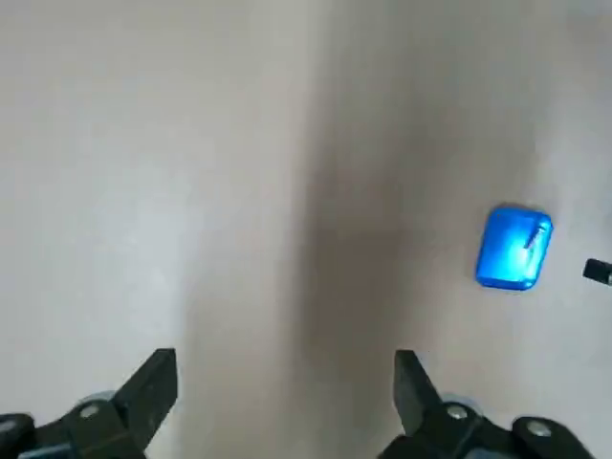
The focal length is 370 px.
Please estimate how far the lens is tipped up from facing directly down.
10 degrees

